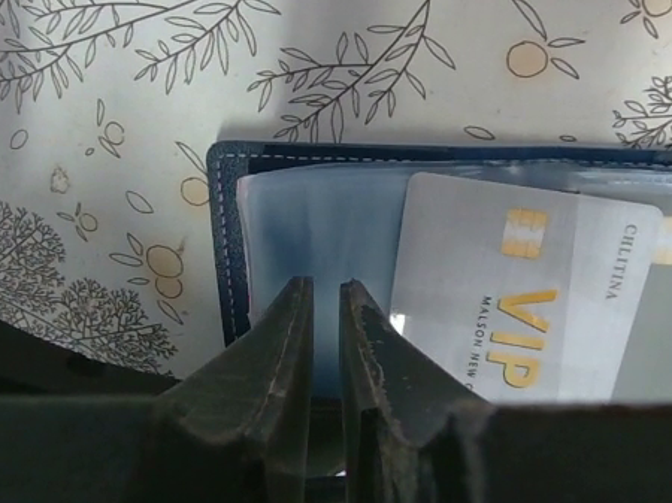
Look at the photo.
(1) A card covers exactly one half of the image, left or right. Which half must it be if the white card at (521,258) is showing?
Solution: left
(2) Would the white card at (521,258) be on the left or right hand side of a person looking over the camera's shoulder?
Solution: right
